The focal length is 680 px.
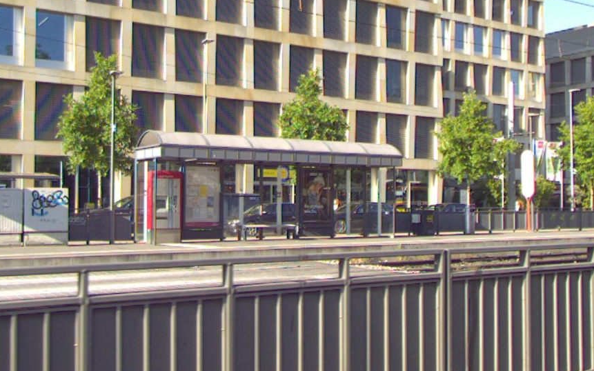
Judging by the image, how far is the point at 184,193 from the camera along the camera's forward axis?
1955 centimetres

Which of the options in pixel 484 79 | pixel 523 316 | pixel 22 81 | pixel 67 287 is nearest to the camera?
pixel 523 316

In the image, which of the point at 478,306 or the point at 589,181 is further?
the point at 589,181

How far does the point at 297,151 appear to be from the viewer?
65.1ft

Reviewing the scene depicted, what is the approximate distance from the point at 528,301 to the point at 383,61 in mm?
45632

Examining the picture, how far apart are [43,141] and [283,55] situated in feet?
54.0

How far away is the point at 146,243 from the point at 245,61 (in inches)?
1078

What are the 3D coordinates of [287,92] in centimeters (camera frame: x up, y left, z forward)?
(571, 71, 4380)

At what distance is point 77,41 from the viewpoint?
3565cm

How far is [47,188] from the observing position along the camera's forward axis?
17.0 m

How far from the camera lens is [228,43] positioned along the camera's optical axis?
1635 inches

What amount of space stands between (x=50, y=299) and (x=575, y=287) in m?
7.17

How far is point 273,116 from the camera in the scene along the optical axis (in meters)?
43.5

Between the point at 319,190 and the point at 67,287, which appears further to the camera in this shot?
the point at 319,190

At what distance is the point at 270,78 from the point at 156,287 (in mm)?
33316

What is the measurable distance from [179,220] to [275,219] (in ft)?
11.0

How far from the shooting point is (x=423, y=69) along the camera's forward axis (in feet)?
169

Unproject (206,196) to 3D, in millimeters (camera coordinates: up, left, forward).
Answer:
(-324, 2704, 19940)

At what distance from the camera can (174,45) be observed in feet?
130

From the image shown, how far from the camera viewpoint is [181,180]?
19479 millimetres

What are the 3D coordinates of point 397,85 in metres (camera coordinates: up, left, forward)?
(6.86, -7.00, 49.73)

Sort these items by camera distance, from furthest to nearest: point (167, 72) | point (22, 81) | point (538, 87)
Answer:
point (538, 87), point (167, 72), point (22, 81)

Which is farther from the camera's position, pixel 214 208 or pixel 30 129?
pixel 30 129
